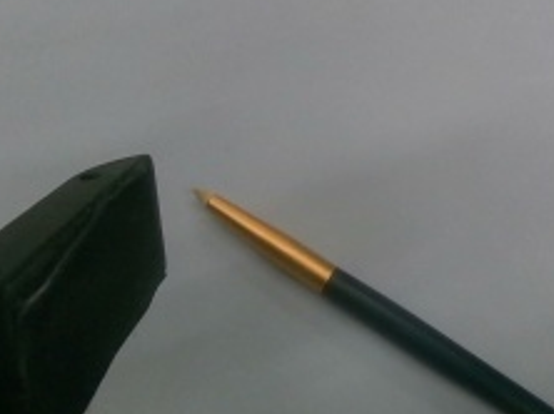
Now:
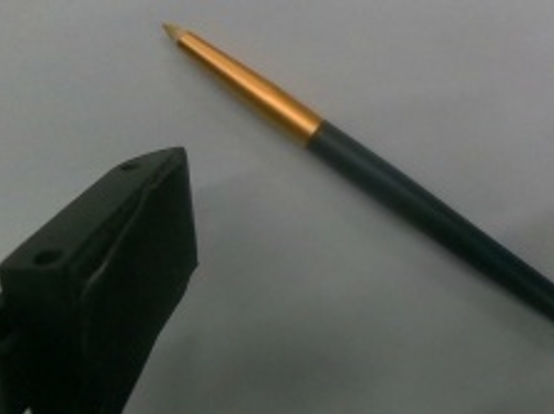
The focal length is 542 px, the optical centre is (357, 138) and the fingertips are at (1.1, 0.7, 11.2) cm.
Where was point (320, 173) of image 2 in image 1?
[335, 317]
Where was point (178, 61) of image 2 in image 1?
[207, 221]
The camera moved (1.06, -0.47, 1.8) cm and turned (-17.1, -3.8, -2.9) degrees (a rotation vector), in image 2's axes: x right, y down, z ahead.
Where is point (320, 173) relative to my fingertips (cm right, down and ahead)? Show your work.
Same point in image 1: (335, 317)
Lens distortion: small
Without the rotation = (335, 317) rotated by (17.1, 3.8, 2.9) degrees = (367, 149)
Shift in x = 367 - 320 = 47 px
Pixels from centre = 367 - 357 = 10 px
Depth = (focal length * move right - pixels from centre * move ahead) / shift = (542 * 1.06 - 10 * 1.8) / 47 = (574.52 - 18) / 47 = 556.52 / 47 = 11.8 cm
Right of the camera = (x - centre x) * depth / focal length = (320 - 357) * 11.8 / 542 = -0.8 cm
Down from the camera = (y - centre y) * depth / focal length = (173 - 138) * 11.8 / 542 = 0.8 cm
Offset = (right, down, depth) - fingertips = (-0.8, 0.8, 11.8) - (1.1, 0.7, 11.2) = (-1.9, 0.1, 0.6) cm
Is that point where the fingertips would close? maybe
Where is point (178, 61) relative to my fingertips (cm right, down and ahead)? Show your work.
Same point in image 1: (207, 221)
Lens distortion: small
Without the rotation = (207, 221) rotated by (17.1, 3.8, 2.9) degrees = (245, 51)
Shift in x = 245 - 178 = 67 px
Pixels from centre = 245 - 357 = -112 px
Depth = (focal length * move right - pixels from centre * move ahead) / shift = (542 * 1.06 - (-112) * 1.8) / 67 = (574.52 - (-201.6)) / 67 = 776.12 / 67 = 11.6 cm
Right of the camera = (x - centre x) * depth / focal length = (178 - 357) * 11.6 / 542 = -3.8 cm
Down from the camera = (y - centre y) * depth / focal length = (61 - 138) * 11.6 / 542 = -1.6 cm
Offset = (right, down, depth) - fingertips = (-3.8, -1.6, 11.6) - (1.1, 0.7, 11.2) = (-4.9, -2.3, 0.4) cm
Is that point where the fingertips would close? no
